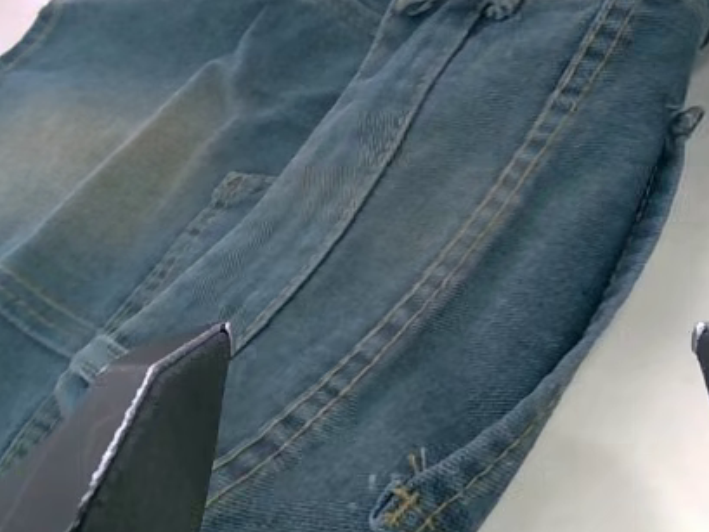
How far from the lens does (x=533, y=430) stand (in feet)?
0.514

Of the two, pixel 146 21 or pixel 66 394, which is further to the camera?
pixel 146 21

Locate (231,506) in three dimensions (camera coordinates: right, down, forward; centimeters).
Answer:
(-2.9, 5.6, 16.0)

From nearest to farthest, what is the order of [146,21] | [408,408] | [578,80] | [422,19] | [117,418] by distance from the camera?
[117,418]
[408,408]
[578,80]
[422,19]
[146,21]

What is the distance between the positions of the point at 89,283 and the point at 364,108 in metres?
0.116

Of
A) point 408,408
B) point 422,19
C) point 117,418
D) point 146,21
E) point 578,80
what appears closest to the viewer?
point 117,418

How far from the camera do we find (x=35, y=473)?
66mm

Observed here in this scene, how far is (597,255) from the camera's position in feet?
0.584

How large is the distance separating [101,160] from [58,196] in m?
0.024

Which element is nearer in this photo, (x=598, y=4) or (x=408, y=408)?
(x=408, y=408)

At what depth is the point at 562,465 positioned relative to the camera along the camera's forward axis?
15.4 centimetres

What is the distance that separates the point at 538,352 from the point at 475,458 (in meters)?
0.033

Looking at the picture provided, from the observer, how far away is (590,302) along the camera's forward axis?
0.574 feet

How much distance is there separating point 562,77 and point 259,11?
17.4 centimetres

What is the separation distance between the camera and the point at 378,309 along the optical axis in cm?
18.9

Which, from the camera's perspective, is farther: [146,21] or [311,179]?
[146,21]

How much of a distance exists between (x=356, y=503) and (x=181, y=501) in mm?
77

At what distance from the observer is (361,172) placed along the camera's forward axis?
0.765 feet

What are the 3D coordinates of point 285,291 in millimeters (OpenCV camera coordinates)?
(-20, 8, 205)

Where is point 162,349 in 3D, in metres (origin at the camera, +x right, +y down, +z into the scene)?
(-0.024, 0.011, 0.088)

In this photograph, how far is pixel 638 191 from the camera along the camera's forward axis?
18.8 centimetres

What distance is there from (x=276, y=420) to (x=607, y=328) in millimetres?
89

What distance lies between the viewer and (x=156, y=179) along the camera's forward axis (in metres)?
0.280
